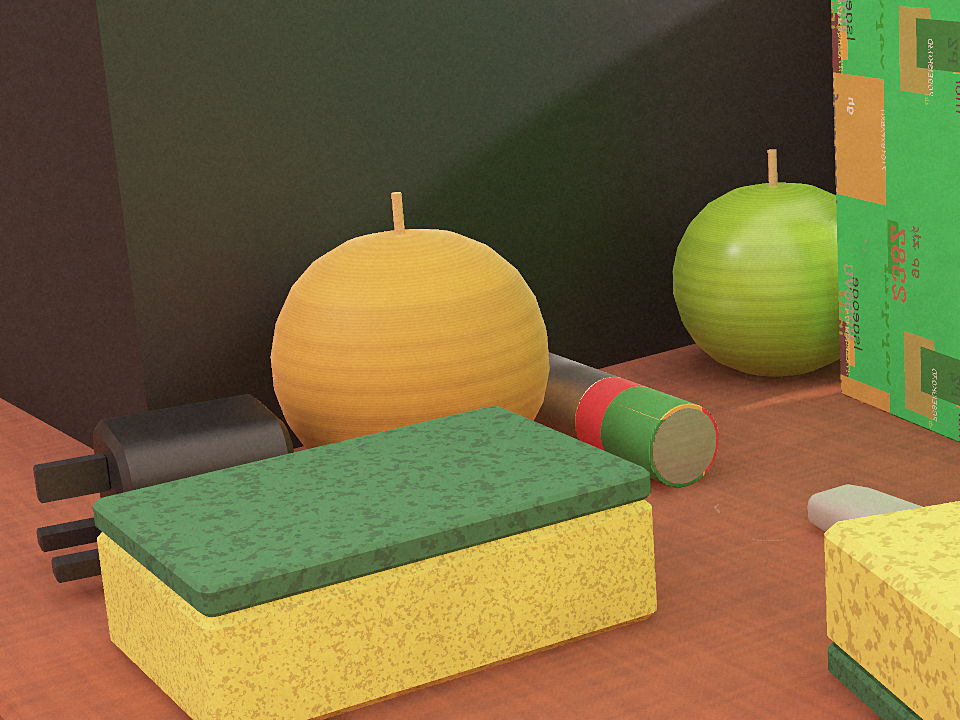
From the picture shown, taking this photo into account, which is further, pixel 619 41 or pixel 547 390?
pixel 619 41

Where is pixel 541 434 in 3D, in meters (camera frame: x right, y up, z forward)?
(0.013, -0.016, 0.404)

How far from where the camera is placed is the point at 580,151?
55.1 centimetres

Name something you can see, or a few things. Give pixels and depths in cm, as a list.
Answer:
- sponge (374,565): 34.7 cm

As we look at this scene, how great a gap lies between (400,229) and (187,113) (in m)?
0.065

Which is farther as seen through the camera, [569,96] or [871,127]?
[569,96]

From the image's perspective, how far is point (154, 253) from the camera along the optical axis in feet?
1.580

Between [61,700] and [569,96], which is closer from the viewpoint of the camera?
[61,700]

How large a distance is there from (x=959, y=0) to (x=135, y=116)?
20.3 centimetres

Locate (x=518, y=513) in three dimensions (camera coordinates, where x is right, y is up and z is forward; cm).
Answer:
(0.7, -2.9, 36.1)

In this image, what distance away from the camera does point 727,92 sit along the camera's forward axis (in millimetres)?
579

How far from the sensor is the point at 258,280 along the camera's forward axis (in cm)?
50.0

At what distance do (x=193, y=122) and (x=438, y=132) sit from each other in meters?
0.075

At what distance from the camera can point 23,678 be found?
379mm

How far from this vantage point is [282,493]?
379 millimetres

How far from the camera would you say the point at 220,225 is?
0.491 metres

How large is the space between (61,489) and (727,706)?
0.164 metres

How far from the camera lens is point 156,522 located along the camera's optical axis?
36.7 centimetres
